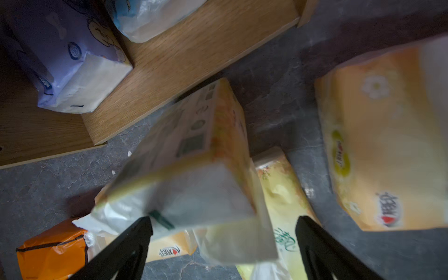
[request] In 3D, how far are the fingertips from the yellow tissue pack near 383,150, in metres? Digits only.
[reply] 0.121
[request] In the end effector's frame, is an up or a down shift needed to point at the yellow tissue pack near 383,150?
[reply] up
